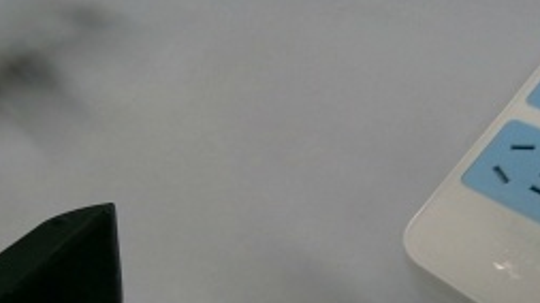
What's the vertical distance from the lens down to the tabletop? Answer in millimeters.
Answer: 173
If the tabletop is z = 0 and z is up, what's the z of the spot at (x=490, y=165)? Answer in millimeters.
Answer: 29
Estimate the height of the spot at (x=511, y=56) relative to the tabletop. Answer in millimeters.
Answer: 0
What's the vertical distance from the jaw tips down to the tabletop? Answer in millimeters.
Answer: 80
